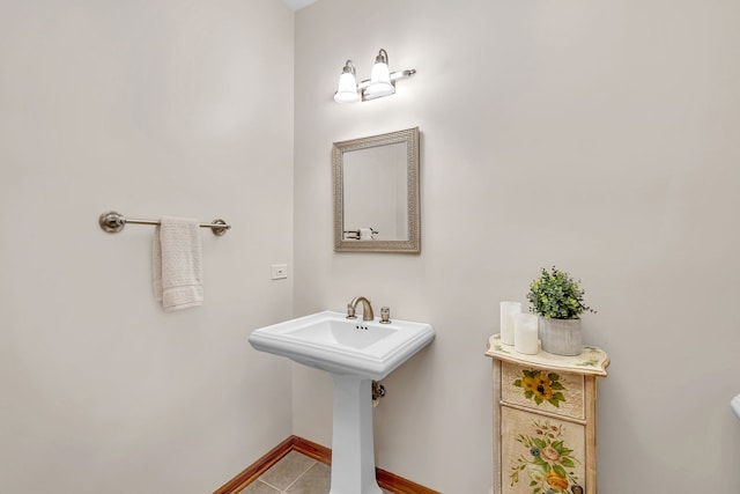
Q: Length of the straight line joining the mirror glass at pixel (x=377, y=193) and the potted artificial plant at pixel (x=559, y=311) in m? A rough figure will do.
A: 1.0 meters.
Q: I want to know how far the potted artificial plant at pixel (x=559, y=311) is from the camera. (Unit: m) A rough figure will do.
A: 1.4 meters.
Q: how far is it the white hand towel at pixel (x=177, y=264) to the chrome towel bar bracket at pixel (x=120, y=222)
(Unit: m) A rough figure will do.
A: 0.3 meters.
